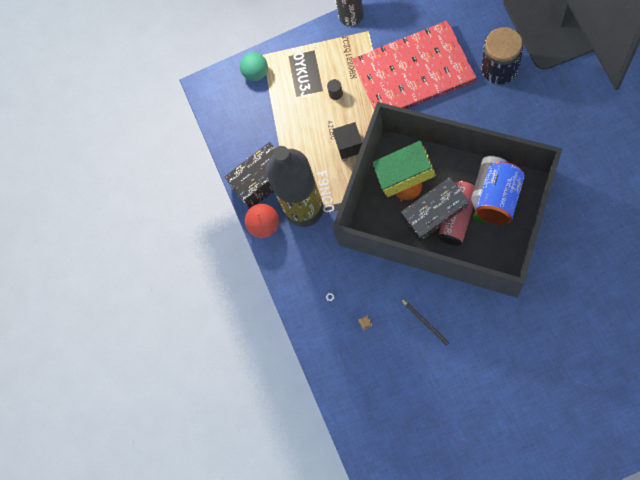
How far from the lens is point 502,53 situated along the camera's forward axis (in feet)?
5.973

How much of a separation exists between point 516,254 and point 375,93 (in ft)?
1.600

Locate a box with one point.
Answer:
[434,209]

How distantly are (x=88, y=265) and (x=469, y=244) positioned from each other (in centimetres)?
127.5

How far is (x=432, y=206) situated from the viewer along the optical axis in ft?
5.667

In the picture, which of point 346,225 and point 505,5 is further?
point 505,5

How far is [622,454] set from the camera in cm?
165.4

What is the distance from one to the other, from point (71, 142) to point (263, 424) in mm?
1102

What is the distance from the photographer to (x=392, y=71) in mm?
1948

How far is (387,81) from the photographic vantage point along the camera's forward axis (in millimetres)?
1941

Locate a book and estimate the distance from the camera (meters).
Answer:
(415, 68), 1.943 meters

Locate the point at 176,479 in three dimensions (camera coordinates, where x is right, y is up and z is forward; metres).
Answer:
(-0.398, -0.664, 2.343)

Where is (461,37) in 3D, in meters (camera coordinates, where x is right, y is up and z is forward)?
(0.331, 0.473, 1.975)

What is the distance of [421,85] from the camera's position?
6.325 feet

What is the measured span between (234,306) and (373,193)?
0.760 metres

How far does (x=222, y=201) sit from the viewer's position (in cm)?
258.1

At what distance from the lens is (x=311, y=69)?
1.998 metres

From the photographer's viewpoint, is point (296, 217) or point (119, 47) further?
point (119, 47)

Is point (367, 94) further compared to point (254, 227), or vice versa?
point (367, 94)
